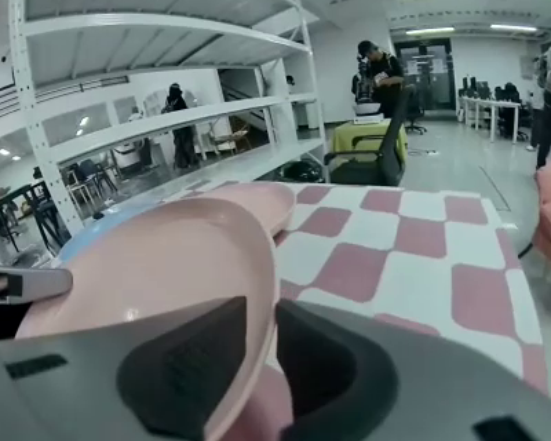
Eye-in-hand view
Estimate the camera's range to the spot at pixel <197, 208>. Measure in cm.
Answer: 19.9 cm
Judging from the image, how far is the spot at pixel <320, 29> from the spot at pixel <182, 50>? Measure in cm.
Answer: 479.0 cm
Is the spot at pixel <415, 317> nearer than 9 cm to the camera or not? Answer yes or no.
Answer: No
